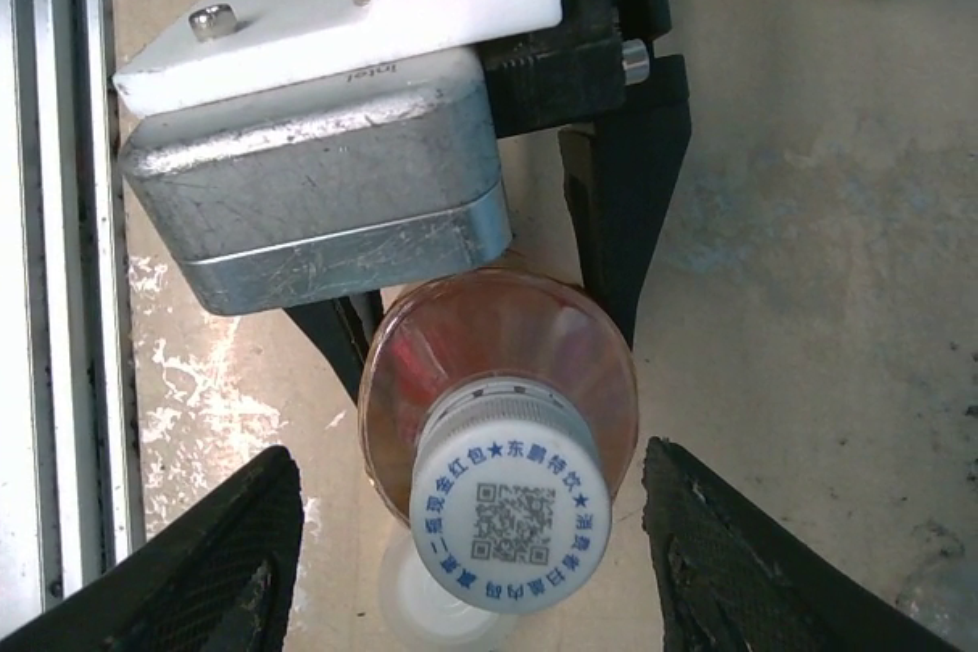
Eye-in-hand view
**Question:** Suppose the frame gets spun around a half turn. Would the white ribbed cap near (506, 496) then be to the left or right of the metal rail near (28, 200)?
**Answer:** left

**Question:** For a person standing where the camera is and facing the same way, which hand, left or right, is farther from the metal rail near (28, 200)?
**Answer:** right

